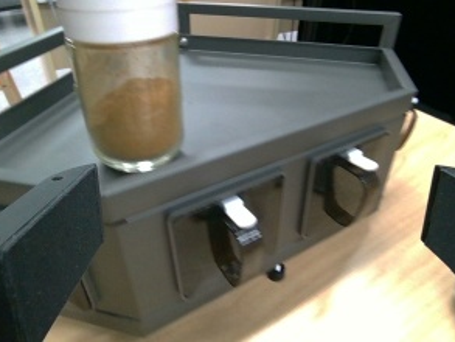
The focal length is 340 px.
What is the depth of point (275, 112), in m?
0.30
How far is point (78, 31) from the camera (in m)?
0.17
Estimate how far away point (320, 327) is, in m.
0.28
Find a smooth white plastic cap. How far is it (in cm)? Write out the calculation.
Position in the image: (115, 2)
Edges: (58, 6), (176, 6)
Size in the image = 176 - 58 = 118 px
Physical size ~ 5.9 cm
Distance from the camera = focal length * physical size / size in the image = 340 * 5.9 / 118 = 17.0 cm
